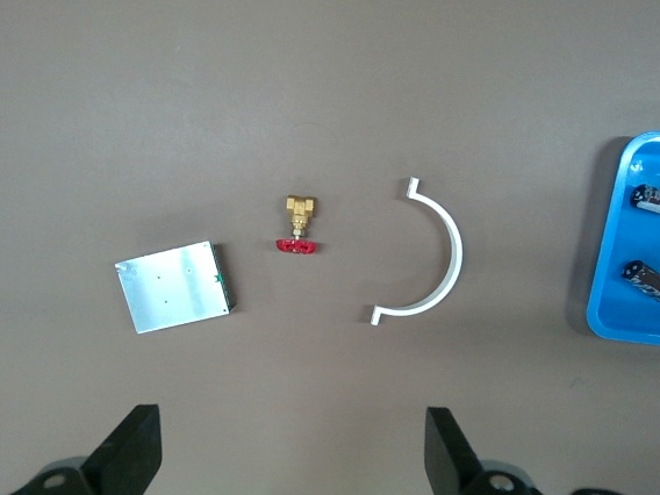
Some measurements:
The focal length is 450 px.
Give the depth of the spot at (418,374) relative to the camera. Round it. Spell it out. twenty-five inches
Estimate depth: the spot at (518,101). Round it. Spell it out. twenty-three inches
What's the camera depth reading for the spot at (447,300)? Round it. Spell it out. twenty-four inches
